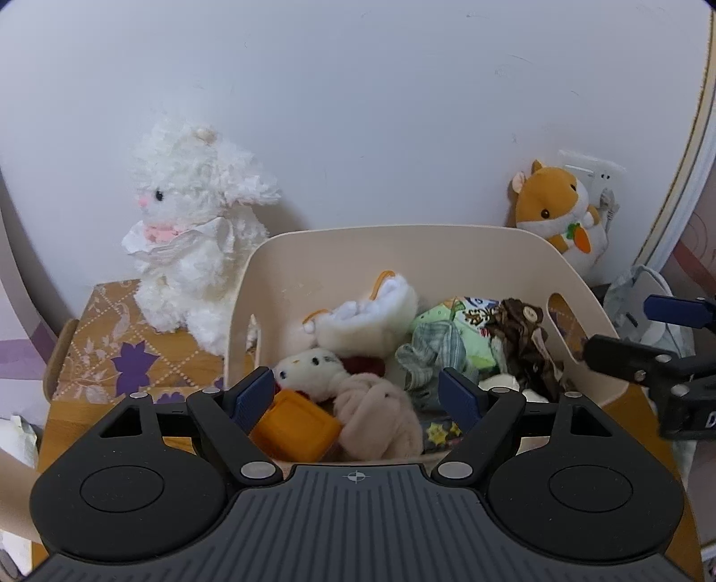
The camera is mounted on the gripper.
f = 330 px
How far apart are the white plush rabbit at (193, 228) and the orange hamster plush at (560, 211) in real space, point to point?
Around 41.0 cm, point to point.
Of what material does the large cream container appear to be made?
Plastic
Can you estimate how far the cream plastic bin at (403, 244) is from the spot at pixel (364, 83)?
My estimate is 18.2 cm.
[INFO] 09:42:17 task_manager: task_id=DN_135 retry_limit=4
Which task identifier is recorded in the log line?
DN_135
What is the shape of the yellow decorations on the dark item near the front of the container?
Star-shaped
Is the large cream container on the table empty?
No, it is not empty.
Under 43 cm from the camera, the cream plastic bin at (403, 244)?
yes
